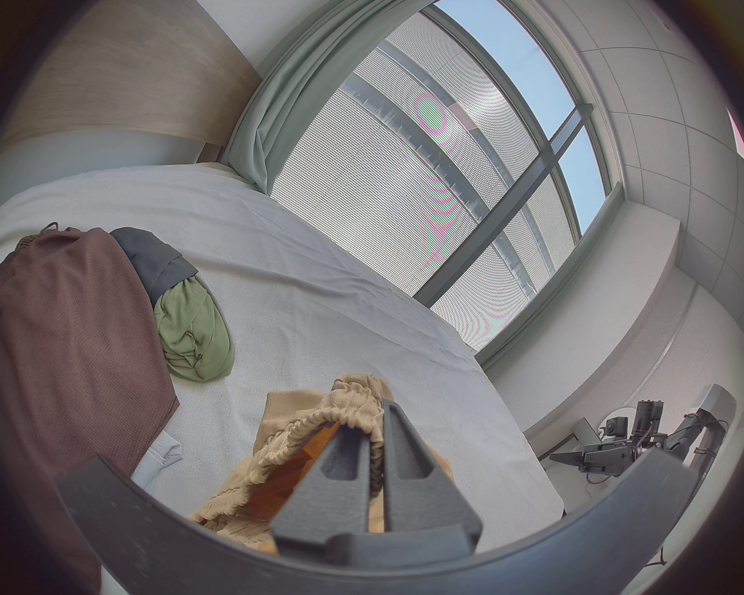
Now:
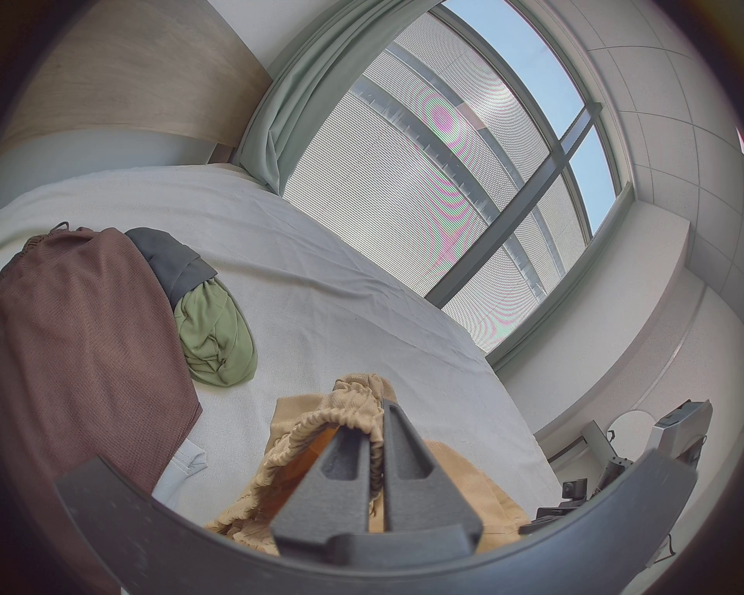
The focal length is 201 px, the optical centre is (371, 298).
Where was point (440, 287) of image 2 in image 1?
[428, 286]
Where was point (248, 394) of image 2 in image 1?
[224, 390]
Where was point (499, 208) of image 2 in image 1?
[489, 206]
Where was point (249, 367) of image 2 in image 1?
[226, 362]
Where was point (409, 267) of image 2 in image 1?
[397, 266]
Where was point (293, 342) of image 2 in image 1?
[272, 339]
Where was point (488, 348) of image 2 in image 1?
[478, 347]
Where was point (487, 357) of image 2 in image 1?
[477, 355]
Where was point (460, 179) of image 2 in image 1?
[451, 179]
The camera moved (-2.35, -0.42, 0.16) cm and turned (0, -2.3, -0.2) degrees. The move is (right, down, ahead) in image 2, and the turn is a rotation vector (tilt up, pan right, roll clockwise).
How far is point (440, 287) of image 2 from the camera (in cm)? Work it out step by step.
In image 1: (428, 286)
Lens distortion: small
With the camera's turn undone = (428, 286) rotated by (0, 2.3, 0.2) degrees = (437, 286)
Parallax in x = 437 - 440 = -3 px, too small to triangulate
Depth ≈ 149.1 cm
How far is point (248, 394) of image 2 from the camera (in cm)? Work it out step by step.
In image 1: (224, 390)
Lens distortion: too large to triangulate
Depth ≈ 20.0 cm
